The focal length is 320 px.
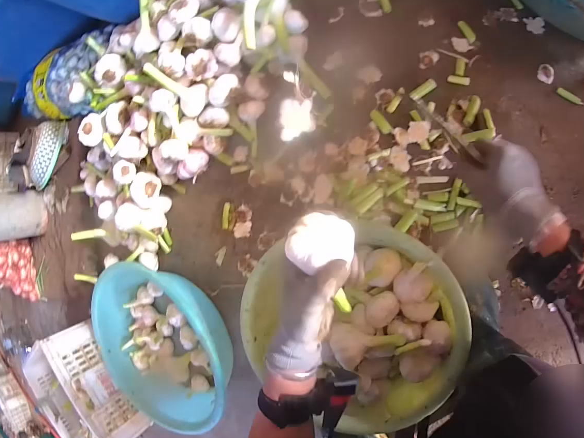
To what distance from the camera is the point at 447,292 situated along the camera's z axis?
38.4 cm

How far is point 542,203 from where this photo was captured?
0.253m

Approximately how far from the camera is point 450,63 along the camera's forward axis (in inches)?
17.90

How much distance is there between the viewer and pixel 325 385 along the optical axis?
0.304m

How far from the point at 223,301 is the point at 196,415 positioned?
0.291 meters

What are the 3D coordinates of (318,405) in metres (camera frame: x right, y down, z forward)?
(0.024, 0.200, 0.302)

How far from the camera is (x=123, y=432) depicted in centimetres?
60.4

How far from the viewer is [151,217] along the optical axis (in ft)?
2.097

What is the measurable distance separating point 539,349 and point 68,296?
1.307 metres

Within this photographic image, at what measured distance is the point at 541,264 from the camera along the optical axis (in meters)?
0.267

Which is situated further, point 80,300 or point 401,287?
point 80,300

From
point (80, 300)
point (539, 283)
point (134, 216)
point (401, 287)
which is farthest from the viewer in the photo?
point (80, 300)

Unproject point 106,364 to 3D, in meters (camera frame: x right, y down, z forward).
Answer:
(-0.497, 0.367, 0.671)

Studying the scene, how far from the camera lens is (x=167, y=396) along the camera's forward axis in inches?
25.98

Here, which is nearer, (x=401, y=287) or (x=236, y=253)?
(x=401, y=287)

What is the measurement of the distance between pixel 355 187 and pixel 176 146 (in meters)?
0.333

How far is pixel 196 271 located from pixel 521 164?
2.103ft

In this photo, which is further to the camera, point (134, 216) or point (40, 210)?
point (40, 210)

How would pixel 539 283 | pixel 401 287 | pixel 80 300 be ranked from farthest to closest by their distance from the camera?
pixel 80 300 → pixel 401 287 → pixel 539 283

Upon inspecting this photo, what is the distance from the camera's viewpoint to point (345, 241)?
274mm

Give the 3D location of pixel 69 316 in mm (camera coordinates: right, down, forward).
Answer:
(-937, 382, 1046)

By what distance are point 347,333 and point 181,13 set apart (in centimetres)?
58.7

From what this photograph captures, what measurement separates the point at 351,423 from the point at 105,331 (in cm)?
61.2
